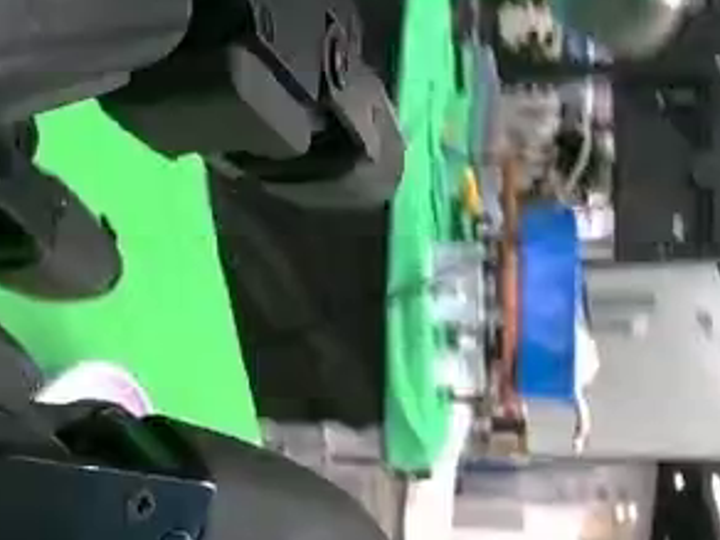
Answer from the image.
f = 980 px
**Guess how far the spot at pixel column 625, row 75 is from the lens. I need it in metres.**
2.67 m

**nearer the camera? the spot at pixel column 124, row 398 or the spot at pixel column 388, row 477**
The spot at pixel column 124, row 398

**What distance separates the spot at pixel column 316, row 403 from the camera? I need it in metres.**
1.22 m

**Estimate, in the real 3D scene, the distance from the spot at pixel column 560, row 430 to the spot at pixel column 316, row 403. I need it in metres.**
0.38 m

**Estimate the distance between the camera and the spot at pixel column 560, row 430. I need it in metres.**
1.41 m

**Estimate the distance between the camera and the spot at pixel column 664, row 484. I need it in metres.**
5.53 m

